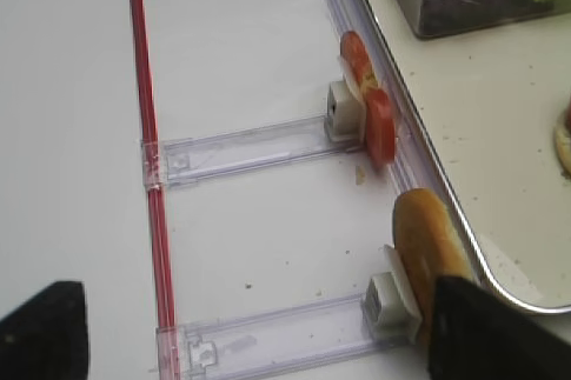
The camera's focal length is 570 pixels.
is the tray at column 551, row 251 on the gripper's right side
Yes
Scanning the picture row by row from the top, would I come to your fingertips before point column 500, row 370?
Yes.
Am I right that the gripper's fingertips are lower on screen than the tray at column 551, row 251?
Yes.
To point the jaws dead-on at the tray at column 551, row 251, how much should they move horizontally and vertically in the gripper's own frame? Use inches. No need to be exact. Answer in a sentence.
The alignment correction needed for the tray at column 551, row 251 in the end effector's frame is 7 inches right and 4 inches down.
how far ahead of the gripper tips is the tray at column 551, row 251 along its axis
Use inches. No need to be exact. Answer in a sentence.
Counting only the direction the gripper points, the tray at column 551, row 251 is ahead of the jaw tips by 8 inches.
